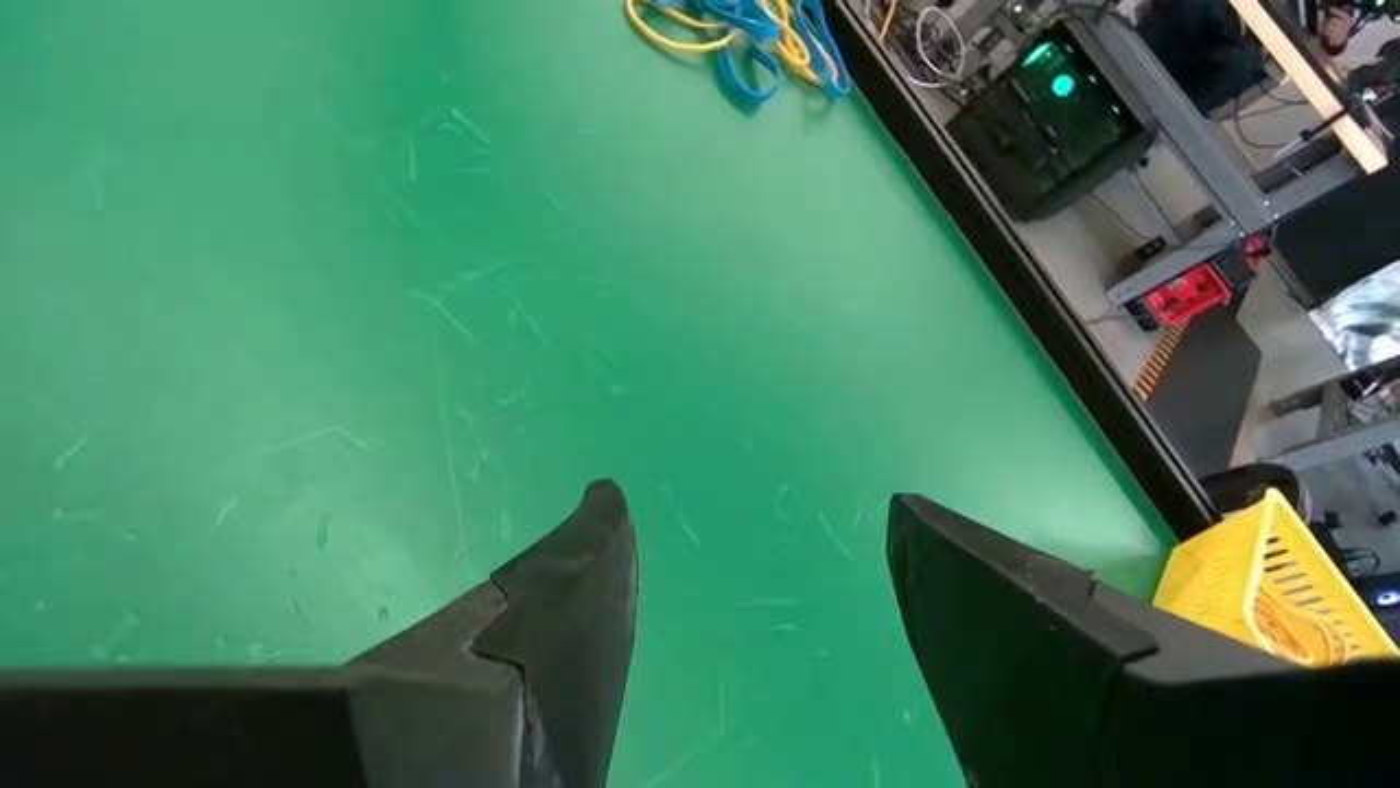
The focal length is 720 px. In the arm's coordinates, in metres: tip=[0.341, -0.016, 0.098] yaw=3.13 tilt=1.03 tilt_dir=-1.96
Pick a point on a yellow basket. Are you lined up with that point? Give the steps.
Yellow basket: at (1252, 583)
Spot straight below the gripper: (547, 645)
Error right in the picture ~ 0.274 m
Error up in the picture ~ 0.044 m
Picture right, in the arm's axes = (cos(yaw), sin(yaw)) = (cos(3.13), sin(3.13)) = (-1.000, 0.012)
Picture up, in the arm's axes = (-sin(yaw), cos(yaw)) = (-0.012, -1.000)
Move = error right * picture right + error up * picture up = 0.274 * (-1.000, 0.012) + 0.044 * (-0.012, -1.000) = (-0.275, -0.041) m
New position = tip + move = (0.341, -0.016) + (-0.275, -0.041) = (0.066, -0.057) m
Distance to move = sqrt((-0.275)**2 + (-0.041)**2) = 0.278 m
Lined up (within 0.02 m)? 0.278 >= 0.02, so no
